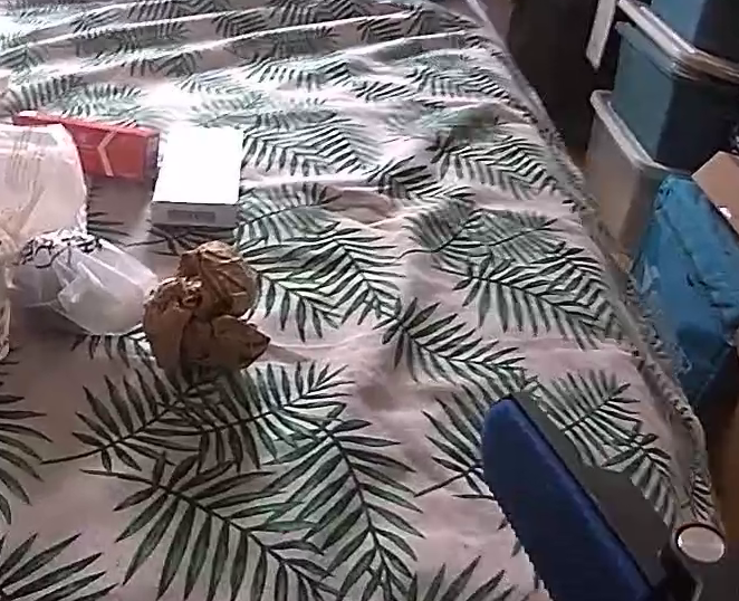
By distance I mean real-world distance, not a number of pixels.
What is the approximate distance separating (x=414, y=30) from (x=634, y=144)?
832 millimetres

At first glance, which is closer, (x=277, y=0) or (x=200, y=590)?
(x=200, y=590)

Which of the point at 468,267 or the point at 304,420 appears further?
the point at 468,267

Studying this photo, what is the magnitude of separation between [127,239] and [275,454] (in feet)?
0.738

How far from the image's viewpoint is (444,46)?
930mm

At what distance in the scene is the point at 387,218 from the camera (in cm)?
57.2

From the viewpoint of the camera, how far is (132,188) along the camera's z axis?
0.551 metres

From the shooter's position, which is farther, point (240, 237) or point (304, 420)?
point (240, 237)

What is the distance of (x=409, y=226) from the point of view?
0.552 metres

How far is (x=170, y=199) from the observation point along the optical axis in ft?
1.647

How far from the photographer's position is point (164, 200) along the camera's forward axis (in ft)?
1.644

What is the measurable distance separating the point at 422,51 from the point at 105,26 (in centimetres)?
44.4

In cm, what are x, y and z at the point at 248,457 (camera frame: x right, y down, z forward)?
(-6.3, 8.7, 36.8)

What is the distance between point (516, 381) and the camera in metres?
0.444

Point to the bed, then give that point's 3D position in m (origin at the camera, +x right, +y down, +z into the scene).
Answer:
(320, 474), at (-0.023, 0.093, 0.361)

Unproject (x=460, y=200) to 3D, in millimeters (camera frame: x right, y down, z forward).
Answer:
(82, -86, 605)

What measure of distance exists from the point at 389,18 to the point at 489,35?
0.689 feet

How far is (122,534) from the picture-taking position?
316 mm
